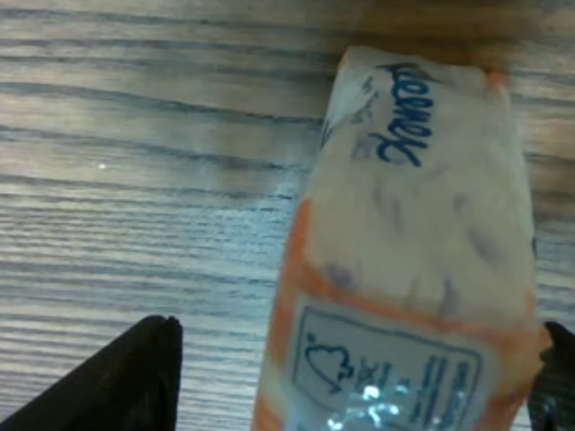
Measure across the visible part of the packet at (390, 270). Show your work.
True span ≈ 3.0 cm
Opposite edges: (285, 251), (534, 297)
Apparent span = sqrt((534 - 285)^2 + (297 - 251)^2) = 253 px
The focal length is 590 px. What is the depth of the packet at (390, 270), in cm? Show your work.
Depth = focal length * true span / apparent span = 590 * 3.0 / 253 = 7.0 cm
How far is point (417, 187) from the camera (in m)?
0.075
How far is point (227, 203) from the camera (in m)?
0.110
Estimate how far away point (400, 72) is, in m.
0.087
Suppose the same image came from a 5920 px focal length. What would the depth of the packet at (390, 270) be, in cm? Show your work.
Depth = focal length * true span / apparent span = 5920 * 3.0 / 253 = 70.2 cm
